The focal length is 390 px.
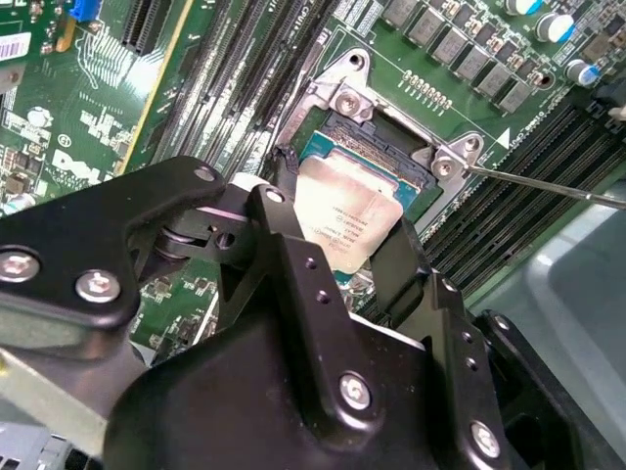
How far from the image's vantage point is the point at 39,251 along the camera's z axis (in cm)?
6.3

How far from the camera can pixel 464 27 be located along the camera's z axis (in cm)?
13.1

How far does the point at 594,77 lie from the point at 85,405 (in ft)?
0.56

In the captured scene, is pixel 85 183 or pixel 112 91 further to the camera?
pixel 85 183

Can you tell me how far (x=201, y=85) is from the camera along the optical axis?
14.2 cm

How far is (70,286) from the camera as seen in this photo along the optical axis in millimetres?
61

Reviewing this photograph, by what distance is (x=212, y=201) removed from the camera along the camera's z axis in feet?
0.35

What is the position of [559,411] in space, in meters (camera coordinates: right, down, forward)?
(0.059, 0.043, 0.091)

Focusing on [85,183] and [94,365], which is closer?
[94,365]

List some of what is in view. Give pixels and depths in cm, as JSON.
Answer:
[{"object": "cpu", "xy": [347, 211], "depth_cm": 15.1}, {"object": "open socket", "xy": [377, 146], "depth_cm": 15.2}, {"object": "thin metal lever", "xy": [548, 186], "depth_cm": 12.0}]

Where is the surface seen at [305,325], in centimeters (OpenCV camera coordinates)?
(-0.1, 1.7, 7.2)

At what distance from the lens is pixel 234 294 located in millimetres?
108

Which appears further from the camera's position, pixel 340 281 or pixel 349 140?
pixel 340 281

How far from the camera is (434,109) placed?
0.483 feet

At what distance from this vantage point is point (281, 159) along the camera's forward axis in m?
0.14

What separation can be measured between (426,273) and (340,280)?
2.06 inches

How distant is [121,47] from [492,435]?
0.16 m

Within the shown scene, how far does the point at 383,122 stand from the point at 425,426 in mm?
111
